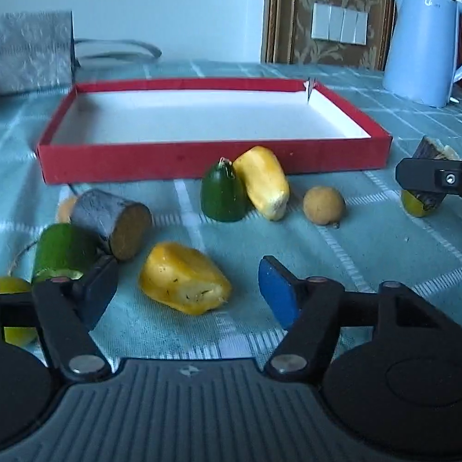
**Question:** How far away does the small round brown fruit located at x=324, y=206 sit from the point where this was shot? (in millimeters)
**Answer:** About 220 mm

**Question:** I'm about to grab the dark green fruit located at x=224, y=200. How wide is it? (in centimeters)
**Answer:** About 2.9 cm

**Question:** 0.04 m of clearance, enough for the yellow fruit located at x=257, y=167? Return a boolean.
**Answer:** True

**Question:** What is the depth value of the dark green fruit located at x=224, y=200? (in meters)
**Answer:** About 0.221 m

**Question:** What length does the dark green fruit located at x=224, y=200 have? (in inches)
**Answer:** About 1.7 in

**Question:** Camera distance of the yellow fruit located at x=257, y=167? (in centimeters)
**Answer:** About 23.1 cm

